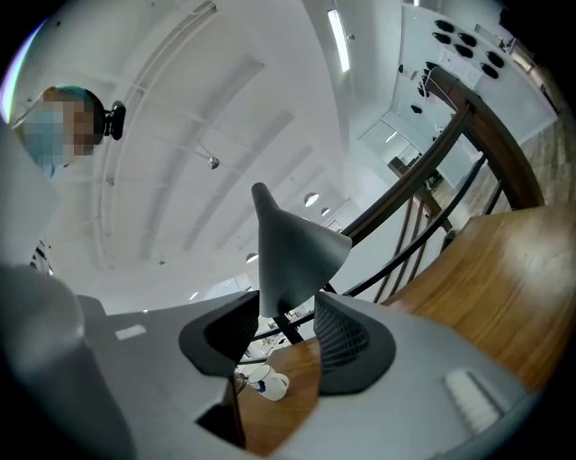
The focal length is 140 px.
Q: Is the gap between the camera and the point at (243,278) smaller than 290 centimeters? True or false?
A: false
